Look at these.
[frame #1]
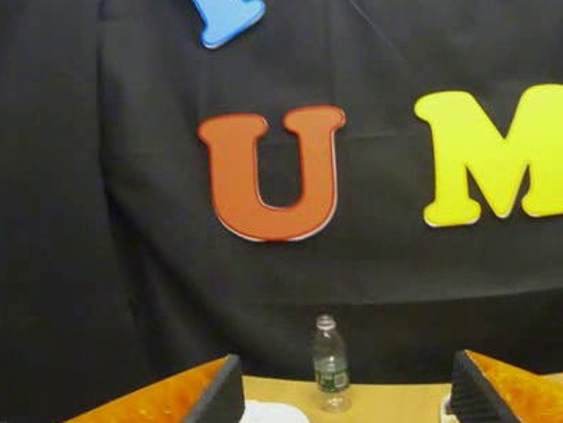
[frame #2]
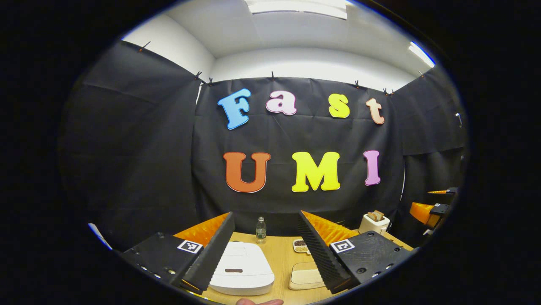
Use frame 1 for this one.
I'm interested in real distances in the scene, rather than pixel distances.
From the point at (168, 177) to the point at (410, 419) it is 29.0 inches.
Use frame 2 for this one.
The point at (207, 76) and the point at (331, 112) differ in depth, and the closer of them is the point at (331, 112).
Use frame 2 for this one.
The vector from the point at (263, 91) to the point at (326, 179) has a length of 34.6 inches.
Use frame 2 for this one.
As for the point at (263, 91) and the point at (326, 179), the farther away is the point at (263, 91).
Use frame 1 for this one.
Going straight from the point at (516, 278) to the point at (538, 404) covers 30.9 inches.
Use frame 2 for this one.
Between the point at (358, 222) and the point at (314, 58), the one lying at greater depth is the point at (314, 58).
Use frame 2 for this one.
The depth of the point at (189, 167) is 32.4 inches.
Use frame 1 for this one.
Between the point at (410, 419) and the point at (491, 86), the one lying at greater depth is the point at (491, 86).
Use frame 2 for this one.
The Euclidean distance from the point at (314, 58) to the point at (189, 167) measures 68.2 inches.
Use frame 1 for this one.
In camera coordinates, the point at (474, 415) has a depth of 4.5 inches.
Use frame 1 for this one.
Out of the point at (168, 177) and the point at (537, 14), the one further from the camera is the point at (168, 177).
